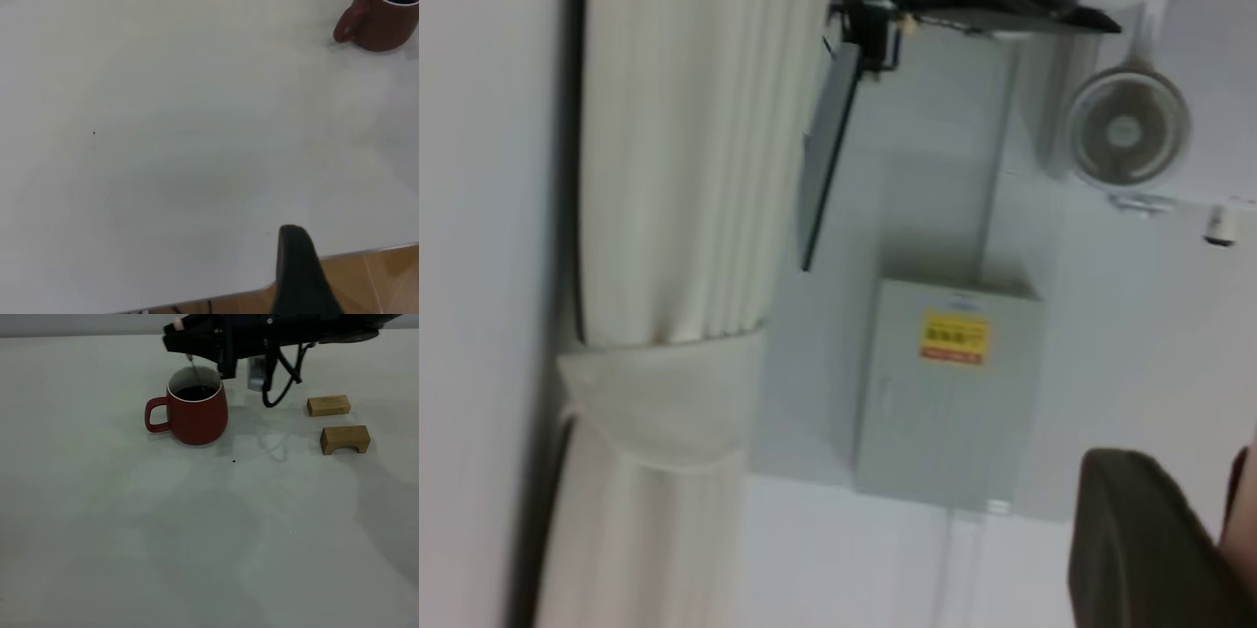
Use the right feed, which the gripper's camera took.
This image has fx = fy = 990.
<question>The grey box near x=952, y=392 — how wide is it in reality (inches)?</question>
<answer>22.4 in</answer>
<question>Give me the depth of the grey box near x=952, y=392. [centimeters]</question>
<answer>340.7 cm</answer>
